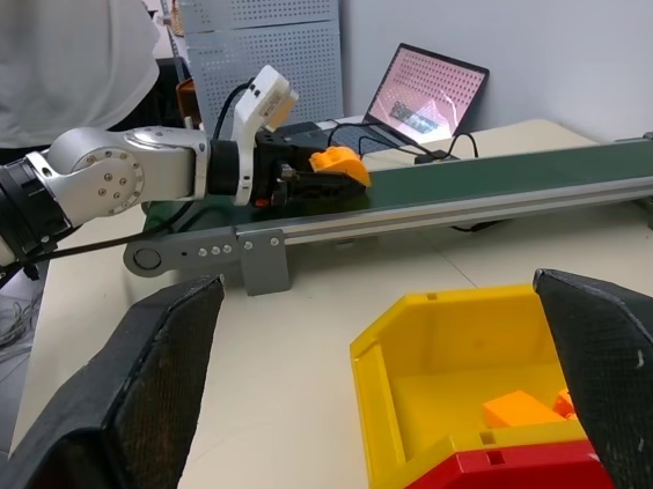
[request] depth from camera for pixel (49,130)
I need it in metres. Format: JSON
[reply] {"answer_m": 0.901}
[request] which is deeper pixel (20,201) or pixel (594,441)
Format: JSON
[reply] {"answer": "pixel (20,201)"}
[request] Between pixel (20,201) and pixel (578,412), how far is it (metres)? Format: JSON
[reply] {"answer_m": 0.352}
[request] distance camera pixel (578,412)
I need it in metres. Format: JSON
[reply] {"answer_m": 0.084}
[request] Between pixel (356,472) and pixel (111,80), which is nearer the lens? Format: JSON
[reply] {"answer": "pixel (356,472)"}
